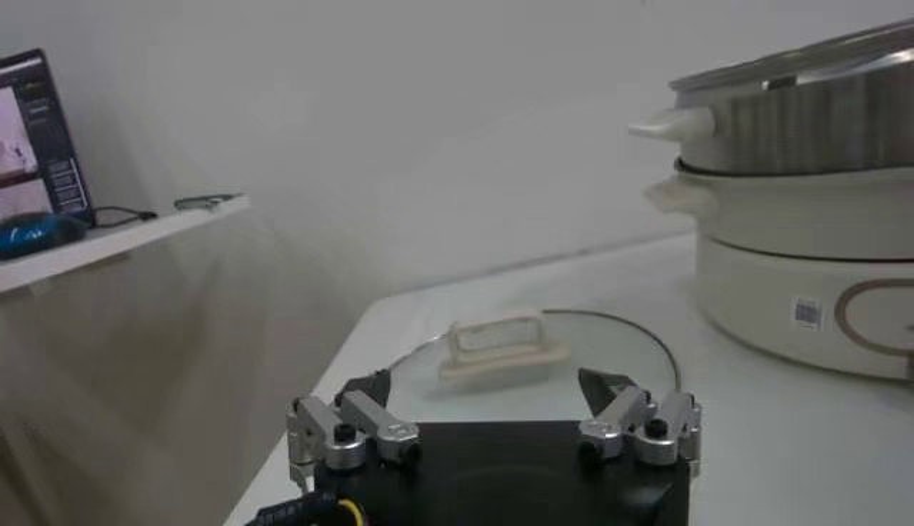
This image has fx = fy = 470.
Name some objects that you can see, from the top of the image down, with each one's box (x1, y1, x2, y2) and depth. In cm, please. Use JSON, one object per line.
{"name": "metal steamer pot", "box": [630, 19, 914, 177], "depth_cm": 26.8}
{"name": "glass pot lid", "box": [670, 19, 914, 93], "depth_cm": 24.9}
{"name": "white electric cooker", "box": [630, 20, 914, 379], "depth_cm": 30.0}
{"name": "laptop", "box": [0, 50, 94, 226], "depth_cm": 69.0}
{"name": "white wall shelf", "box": [0, 196, 250, 293], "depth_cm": 36.6}
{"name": "blue computer mouse", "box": [0, 213, 89, 260], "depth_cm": 45.8}
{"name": "glass pot lid", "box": [387, 310, 678, 422], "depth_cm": 46.3}

